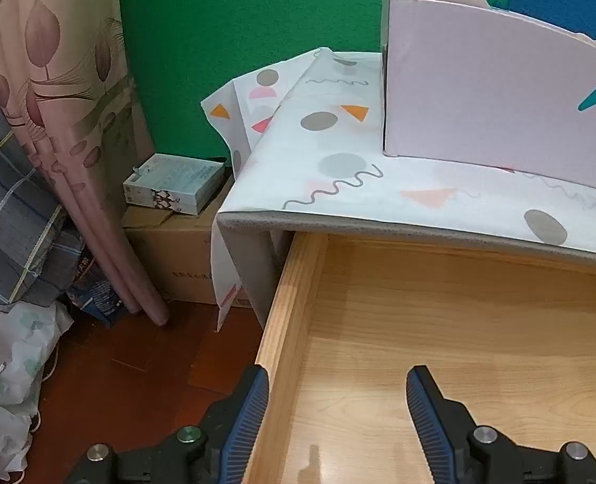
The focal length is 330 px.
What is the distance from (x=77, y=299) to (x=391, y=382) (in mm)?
735

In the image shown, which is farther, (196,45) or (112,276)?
(112,276)

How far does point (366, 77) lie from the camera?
1.134ft

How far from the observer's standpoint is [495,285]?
0.29 meters

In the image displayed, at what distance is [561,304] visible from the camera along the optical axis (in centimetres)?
26.0

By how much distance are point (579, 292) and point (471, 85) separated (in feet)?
0.91

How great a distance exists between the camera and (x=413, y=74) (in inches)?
6.81

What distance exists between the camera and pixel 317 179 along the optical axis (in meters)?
0.21

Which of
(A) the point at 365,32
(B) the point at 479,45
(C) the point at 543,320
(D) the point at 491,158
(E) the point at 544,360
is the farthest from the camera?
(A) the point at 365,32

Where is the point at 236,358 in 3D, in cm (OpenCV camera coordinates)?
(-12.7, 23.0, 61.6)

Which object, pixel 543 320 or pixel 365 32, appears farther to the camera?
pixel 365 32

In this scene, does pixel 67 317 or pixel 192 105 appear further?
pixel 67 317

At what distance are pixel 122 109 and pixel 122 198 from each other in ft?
0.59

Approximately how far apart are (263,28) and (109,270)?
524 millimetres

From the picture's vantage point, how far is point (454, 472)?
0.06m

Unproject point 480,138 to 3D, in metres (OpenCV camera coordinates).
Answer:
(0.122, -0.076, 0.191)

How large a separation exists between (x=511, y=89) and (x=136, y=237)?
0.61 m

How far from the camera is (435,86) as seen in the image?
6.87 inches

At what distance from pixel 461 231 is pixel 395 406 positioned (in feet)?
0.50

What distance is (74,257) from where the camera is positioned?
0.55 m

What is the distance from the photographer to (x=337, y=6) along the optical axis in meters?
0.41

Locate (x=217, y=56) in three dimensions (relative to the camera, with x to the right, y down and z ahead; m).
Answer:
(-0.150, -0.332, 0.499)

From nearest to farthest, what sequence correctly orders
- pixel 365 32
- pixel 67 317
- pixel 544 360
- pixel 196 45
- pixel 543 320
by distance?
pixel 544 360
pixel 543 320
pixel 365 32
pixel 196 45
pixel 67 317
